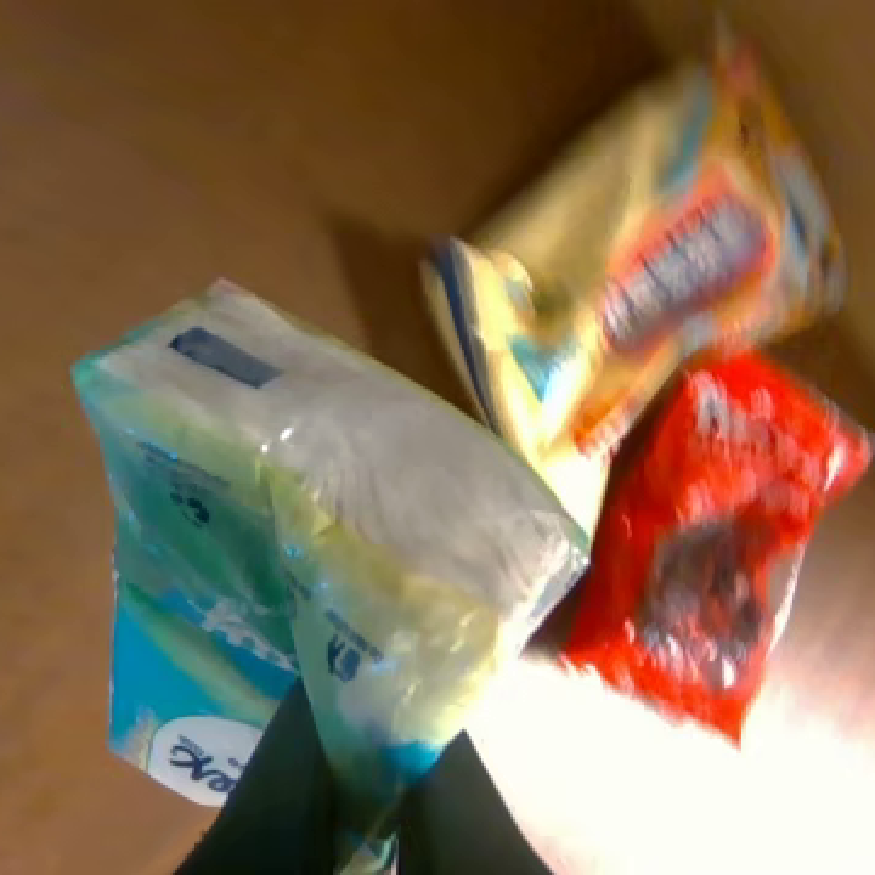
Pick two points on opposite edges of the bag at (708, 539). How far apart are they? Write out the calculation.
Real size ≈ 14.8 cm
Edge pixels: (637, 692), (784, 377)
Apparent size = √((784 - 637)² + (692 - 377)²) = 348 px
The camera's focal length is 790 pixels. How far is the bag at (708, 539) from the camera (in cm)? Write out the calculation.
Depth = focal length × real size / apparent size = 790 × 14.8 / 348 = 33.6 cm
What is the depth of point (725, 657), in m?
0.33
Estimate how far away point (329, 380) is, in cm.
9.4
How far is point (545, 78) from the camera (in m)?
0.36
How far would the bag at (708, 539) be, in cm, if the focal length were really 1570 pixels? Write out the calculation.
Depth = focal length × real size / apparent size = 1570 × 14.8 / 348 = 66.8 cm
